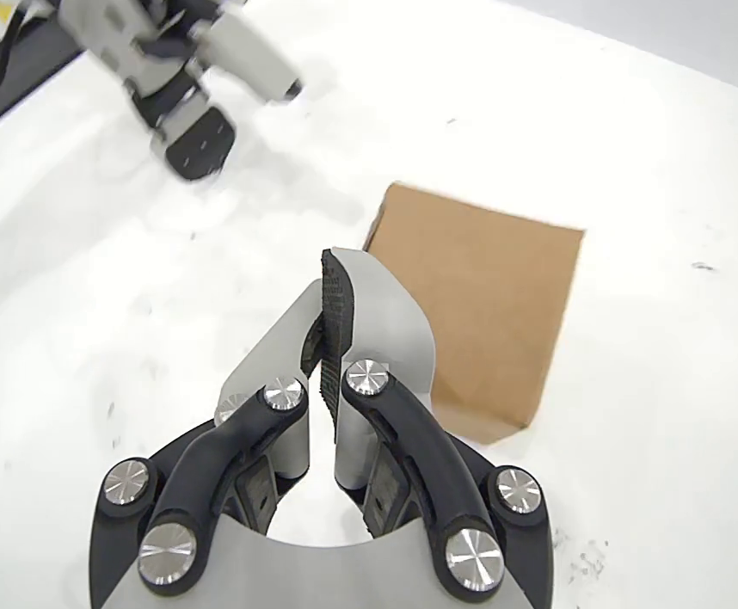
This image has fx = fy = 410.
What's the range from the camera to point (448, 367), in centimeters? 15.8 cm
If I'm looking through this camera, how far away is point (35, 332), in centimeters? 27.4 cm
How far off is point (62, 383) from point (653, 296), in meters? 0.364 m
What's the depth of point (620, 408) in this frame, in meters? 0.216 m
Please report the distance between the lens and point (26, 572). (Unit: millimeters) 216 mm
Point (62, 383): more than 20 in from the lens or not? no
